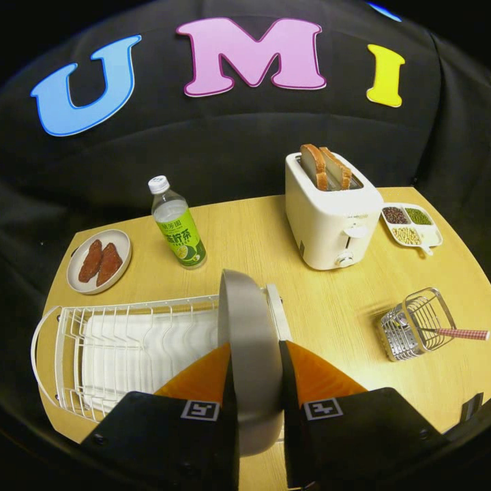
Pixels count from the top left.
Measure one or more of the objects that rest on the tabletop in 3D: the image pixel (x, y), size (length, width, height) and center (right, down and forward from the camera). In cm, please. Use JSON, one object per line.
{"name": "white toaster", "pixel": [331, 229], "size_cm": [16.2, 14.0, 17.2], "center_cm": [14.5, -5.4, 38.1]}

